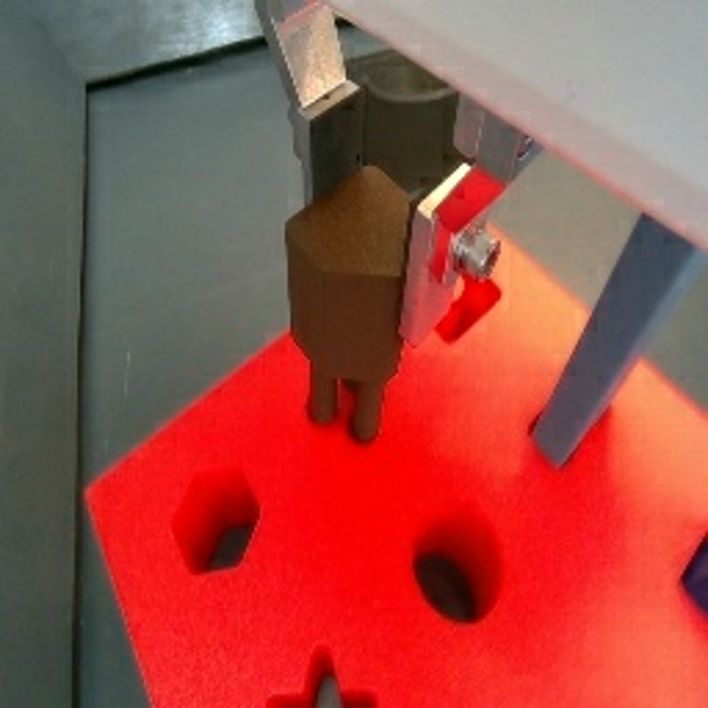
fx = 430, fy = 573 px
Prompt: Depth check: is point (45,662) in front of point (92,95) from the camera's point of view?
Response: yes

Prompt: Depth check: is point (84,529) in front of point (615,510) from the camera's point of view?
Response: no

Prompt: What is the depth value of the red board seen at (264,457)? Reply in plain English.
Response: The red board seen at (264,457) has a depth from the camera of 7.4 in.

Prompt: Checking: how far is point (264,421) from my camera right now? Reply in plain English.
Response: From the viewpoint of this photo, point (264,421) is 7.7 in away.

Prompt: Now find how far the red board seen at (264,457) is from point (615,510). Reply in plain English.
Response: The Euclidean distance from point (615,510) to the red board seen at (264,457) measures 5.7 in.

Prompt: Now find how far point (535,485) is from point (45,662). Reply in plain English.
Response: Measured in 3D, the distance from point (45,662) to point (535,485) is 8.5 in.

